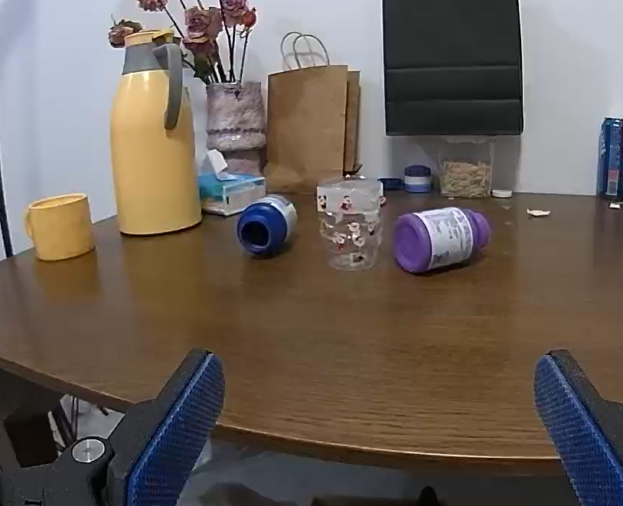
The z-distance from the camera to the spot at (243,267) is 538 millimetres.
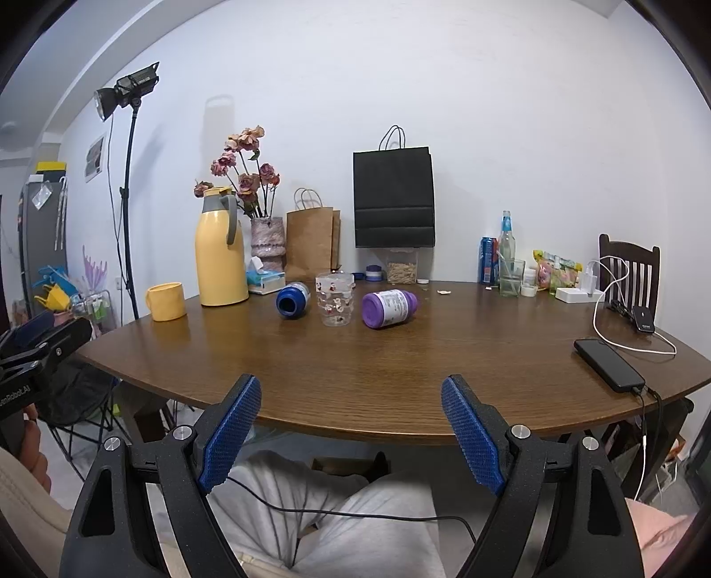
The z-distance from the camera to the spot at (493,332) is 448 millimetres.
